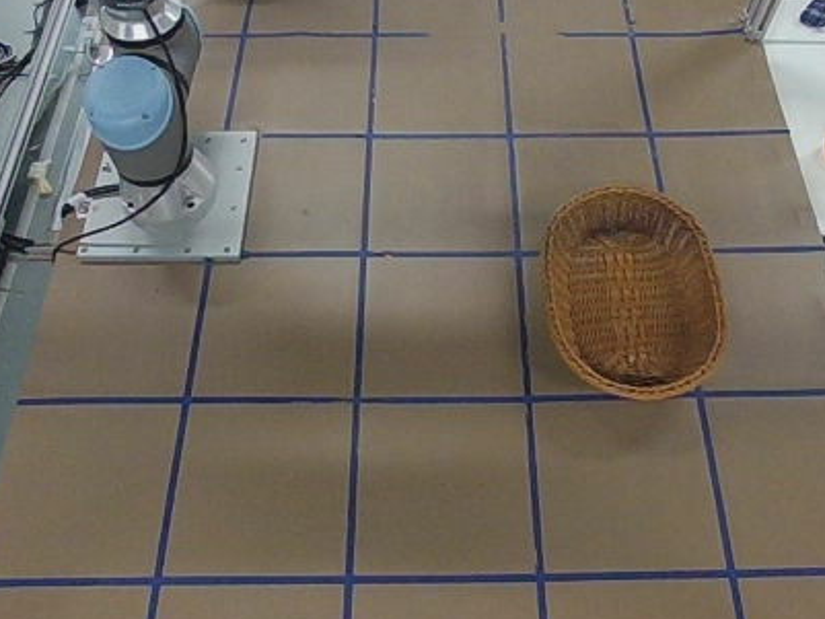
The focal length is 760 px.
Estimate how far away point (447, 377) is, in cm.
108.0
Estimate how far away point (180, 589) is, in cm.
94.2
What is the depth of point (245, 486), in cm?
100.4
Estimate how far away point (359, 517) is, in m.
0.984
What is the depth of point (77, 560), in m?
0.958
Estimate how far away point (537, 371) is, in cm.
108.4
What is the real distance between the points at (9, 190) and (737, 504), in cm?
200.8
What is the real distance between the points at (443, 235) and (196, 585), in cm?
60.4
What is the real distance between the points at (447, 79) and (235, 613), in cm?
92.5
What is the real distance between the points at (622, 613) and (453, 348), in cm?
41.0
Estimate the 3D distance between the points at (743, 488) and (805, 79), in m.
0.868
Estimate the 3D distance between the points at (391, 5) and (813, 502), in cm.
110.8
